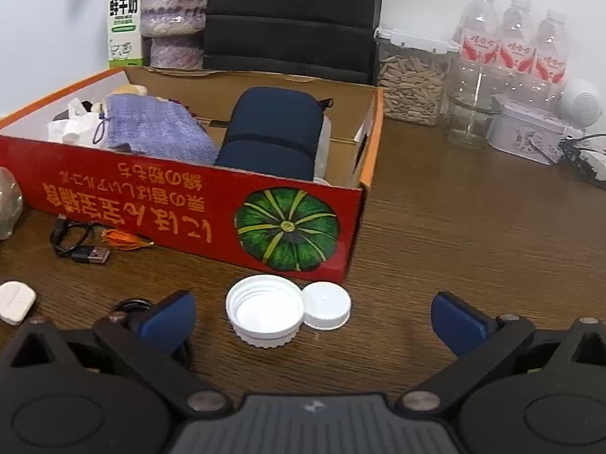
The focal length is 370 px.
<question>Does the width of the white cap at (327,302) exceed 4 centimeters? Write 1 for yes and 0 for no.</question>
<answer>0</answer>
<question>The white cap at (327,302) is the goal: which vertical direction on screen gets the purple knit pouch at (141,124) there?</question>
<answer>down</answer>
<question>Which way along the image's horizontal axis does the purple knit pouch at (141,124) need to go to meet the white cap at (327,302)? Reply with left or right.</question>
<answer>right</answer>
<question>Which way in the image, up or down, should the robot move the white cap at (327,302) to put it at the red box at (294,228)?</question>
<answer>up</answer>
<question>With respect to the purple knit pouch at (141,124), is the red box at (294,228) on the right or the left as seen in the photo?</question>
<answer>right</answer>
